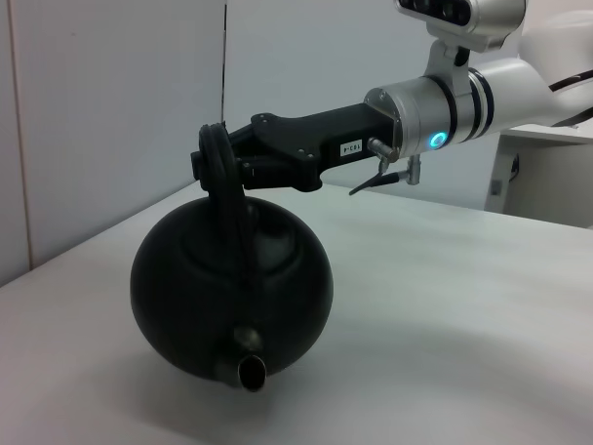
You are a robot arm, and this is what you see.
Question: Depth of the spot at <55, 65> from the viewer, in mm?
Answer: It's about 545 millimetres away.

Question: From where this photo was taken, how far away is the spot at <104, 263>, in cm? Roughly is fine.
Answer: Close to 59 centimetres.

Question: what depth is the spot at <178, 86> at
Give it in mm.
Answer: 759 millimetres from the camera.

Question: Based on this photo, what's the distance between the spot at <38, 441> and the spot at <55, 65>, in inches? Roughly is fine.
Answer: Estimated: 13 inches.

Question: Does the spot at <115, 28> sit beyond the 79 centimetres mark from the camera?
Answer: no

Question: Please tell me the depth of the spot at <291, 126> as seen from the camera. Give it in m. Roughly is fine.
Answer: Its depth is about 0.39 metres.

